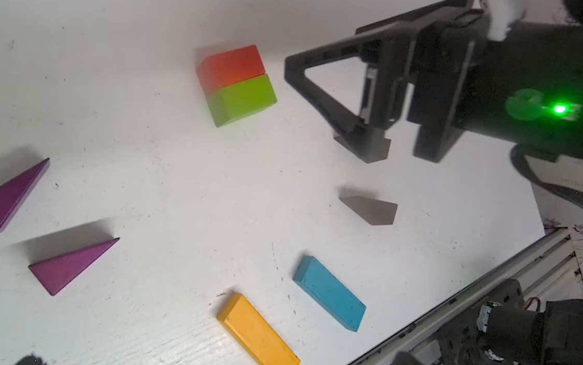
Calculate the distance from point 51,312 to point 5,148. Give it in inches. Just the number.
4.8

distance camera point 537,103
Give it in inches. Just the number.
7.7

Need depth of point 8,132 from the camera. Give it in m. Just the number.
0.228

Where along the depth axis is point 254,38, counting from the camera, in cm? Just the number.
38.3

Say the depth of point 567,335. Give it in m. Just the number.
0.478

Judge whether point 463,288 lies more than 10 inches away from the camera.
Yes.

